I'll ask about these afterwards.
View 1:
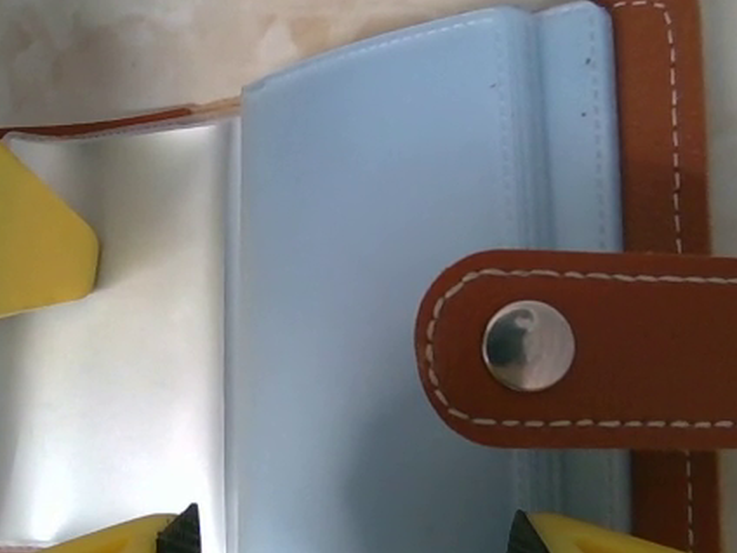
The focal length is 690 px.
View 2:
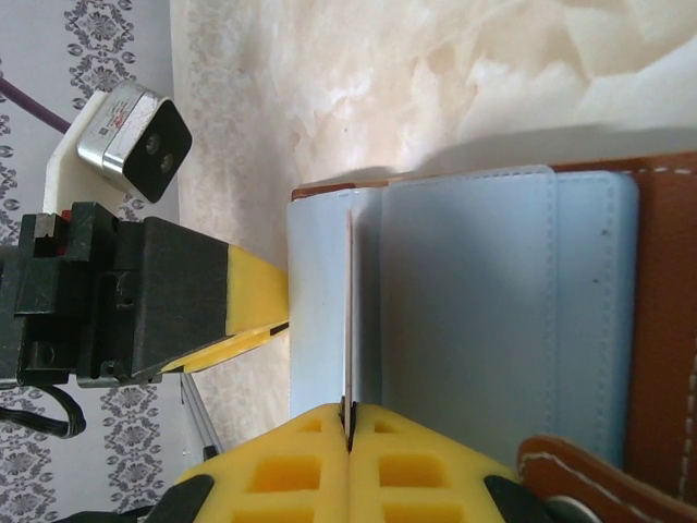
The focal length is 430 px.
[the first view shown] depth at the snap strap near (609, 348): 8.1 cm
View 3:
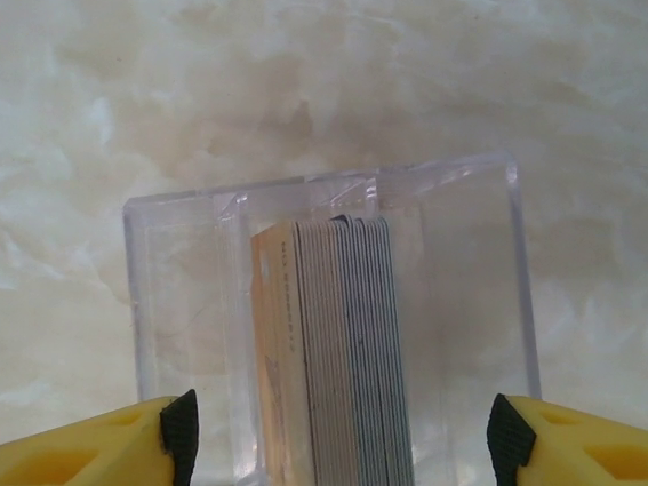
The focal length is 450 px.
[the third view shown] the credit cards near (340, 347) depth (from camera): 9.8 cm
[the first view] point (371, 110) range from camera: 11.2 cm
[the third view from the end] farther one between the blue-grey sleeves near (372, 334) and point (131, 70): point (131, 70)
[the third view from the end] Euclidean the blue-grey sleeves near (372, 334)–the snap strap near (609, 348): 3.9 cm
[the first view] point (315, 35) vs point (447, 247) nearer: point (447, 247)
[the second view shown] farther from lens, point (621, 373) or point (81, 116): point (81, 116)
